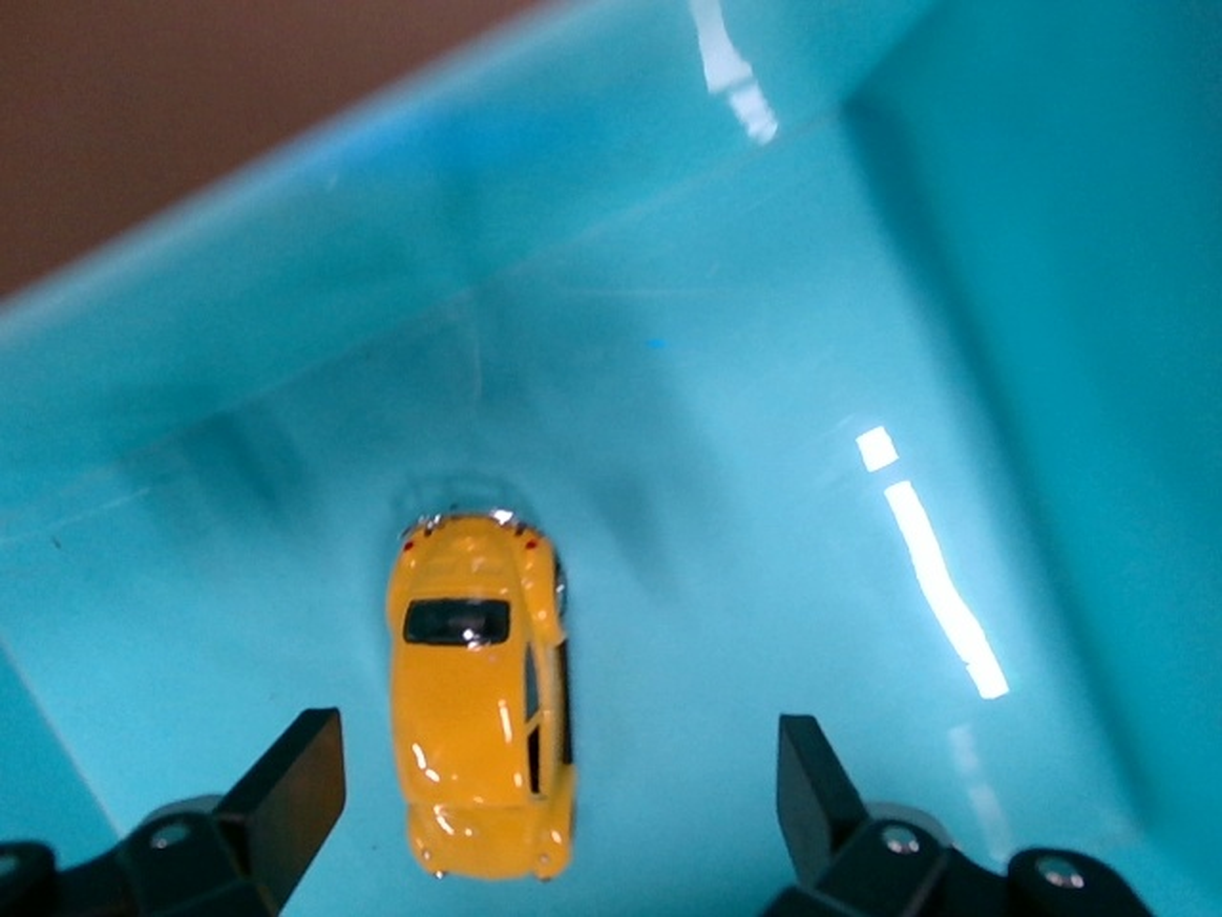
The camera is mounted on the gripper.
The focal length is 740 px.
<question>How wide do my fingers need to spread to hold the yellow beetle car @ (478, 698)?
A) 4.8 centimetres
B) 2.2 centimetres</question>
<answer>A</answer>
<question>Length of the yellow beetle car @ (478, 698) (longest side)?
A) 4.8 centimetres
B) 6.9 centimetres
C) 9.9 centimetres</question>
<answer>C</answer>
